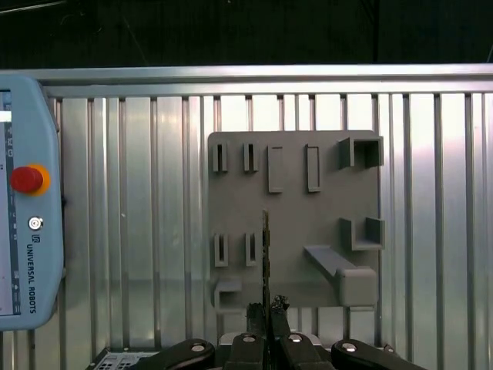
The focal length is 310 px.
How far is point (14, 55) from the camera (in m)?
1.142
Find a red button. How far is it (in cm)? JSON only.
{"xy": [26, 179], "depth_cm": 32.6}
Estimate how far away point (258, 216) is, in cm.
37.4
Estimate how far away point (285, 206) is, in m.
0.373
